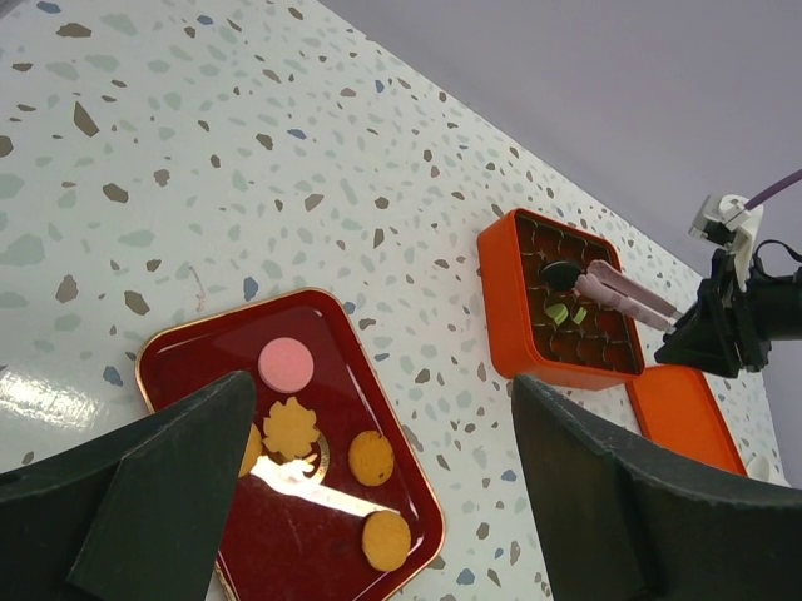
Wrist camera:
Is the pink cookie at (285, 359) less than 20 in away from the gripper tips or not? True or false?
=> true
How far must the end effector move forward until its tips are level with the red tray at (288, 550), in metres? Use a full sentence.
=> Counting only the direction the gripper points, the red tray at (288, 550) is ahead of the jaw tips by 0.018 m.
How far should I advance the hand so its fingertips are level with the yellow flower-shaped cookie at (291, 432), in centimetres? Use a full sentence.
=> The remaining forward travel before the fingers are even with the yellow flower-shaped cookie at (291, 432) is 8.9 cm.
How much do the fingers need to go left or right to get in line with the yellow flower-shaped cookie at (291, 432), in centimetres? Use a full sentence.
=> I need to move sideways to line up with the yellow flower-shaped cookie at (291, 432), and the move is 7.8 cm left.
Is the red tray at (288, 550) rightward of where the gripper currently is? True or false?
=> false
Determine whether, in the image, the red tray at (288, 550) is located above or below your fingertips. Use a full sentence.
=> In the image, the red tray at (288, 550) is below the fingertips.
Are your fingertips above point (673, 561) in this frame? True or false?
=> True.
